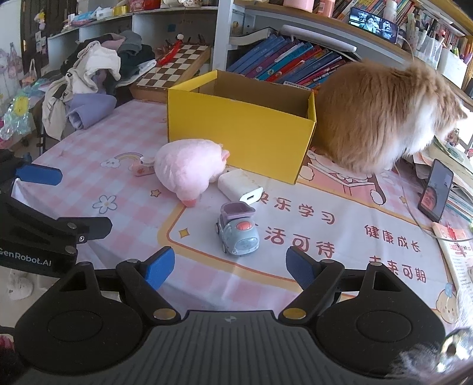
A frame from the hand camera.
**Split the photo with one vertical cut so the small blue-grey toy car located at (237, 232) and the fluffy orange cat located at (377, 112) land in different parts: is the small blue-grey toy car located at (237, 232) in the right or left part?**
Left

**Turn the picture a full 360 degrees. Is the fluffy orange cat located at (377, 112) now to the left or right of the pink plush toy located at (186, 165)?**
Right

